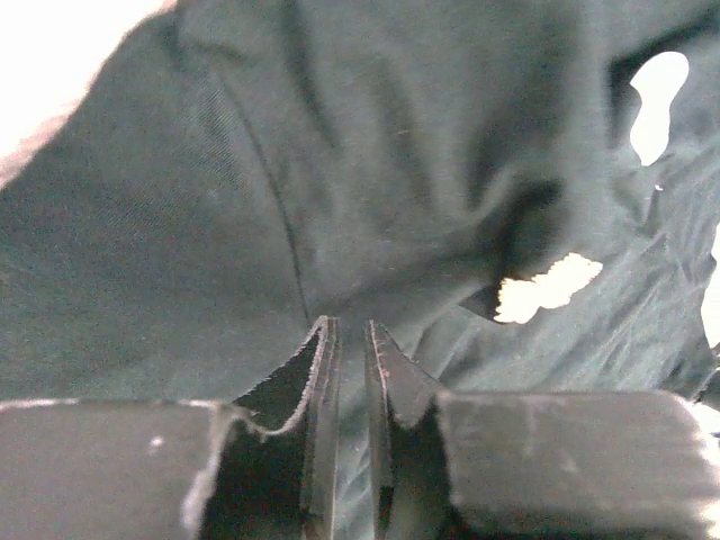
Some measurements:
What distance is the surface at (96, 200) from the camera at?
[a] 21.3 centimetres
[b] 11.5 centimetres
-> [b] 11.5 centimetres
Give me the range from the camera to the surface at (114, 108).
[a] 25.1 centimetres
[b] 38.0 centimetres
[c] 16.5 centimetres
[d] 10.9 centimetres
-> [d] 10.9 centimetres
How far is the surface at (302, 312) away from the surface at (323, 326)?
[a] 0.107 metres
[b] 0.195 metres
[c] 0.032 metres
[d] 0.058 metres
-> [c] 0.032 metres
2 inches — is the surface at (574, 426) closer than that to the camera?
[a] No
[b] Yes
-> [b] Yes
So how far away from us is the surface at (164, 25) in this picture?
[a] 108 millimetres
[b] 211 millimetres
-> [a] 108 millimetres
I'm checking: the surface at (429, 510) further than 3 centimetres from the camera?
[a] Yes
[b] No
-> [a] Yes
